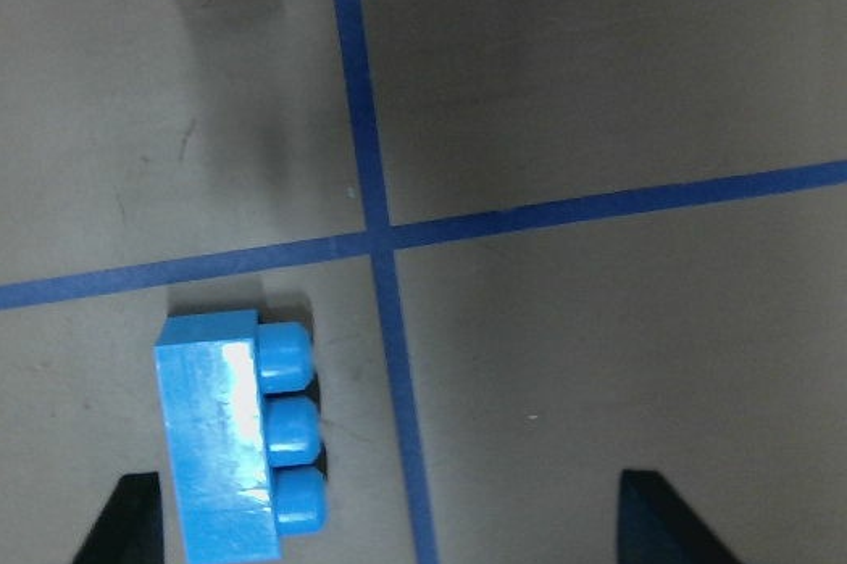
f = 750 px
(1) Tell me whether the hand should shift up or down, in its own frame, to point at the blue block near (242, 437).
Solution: Down
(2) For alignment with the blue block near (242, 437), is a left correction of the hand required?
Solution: Yes
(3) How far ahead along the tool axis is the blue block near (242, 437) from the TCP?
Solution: Approximately 11.3 cm
